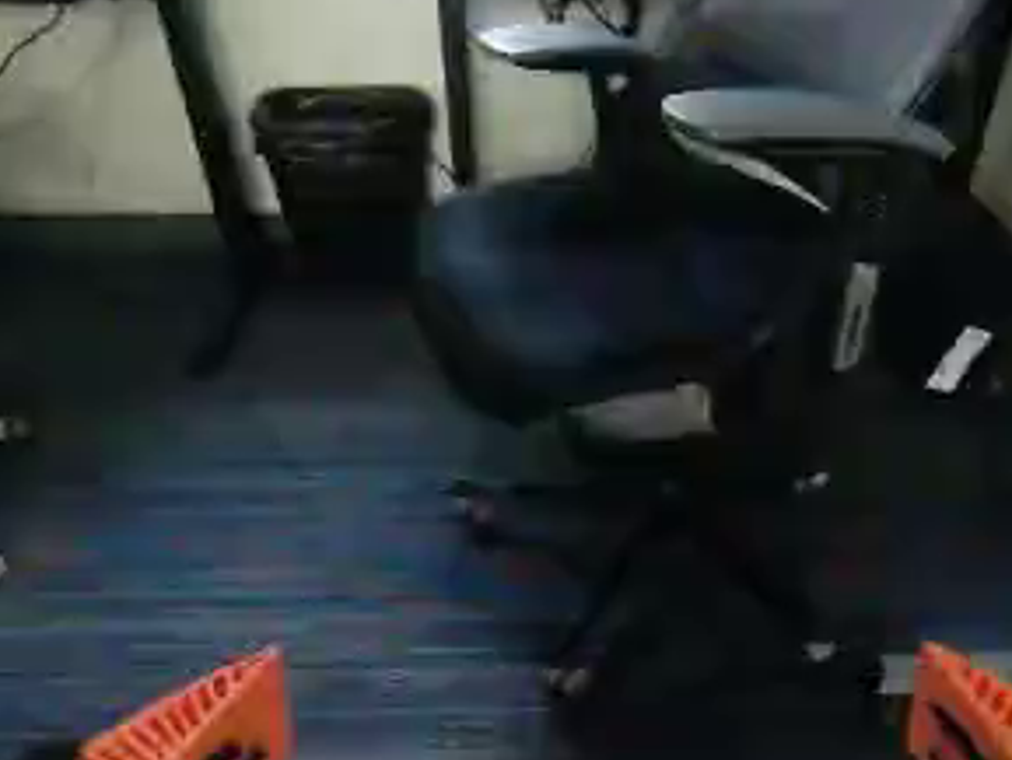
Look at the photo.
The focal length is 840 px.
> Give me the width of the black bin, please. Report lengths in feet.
1.1
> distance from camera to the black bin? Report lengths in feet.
5.9
